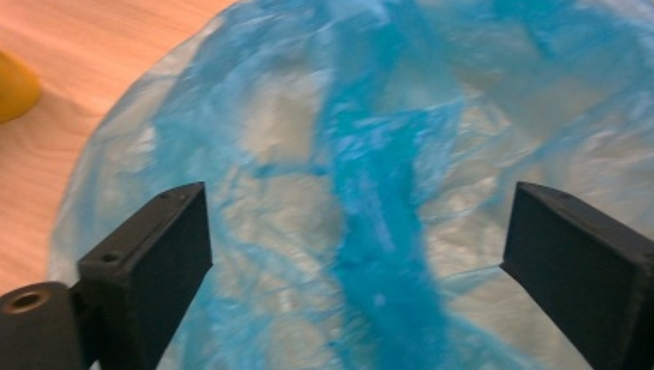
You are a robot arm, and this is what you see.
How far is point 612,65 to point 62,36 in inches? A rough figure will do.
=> Around 12 inches.
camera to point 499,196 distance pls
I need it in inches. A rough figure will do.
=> Estimated at 7 inches.
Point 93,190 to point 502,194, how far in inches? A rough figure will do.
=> Roughly 7 inches in a straight line.
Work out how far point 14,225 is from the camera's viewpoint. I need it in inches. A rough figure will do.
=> It's 7 inches away.
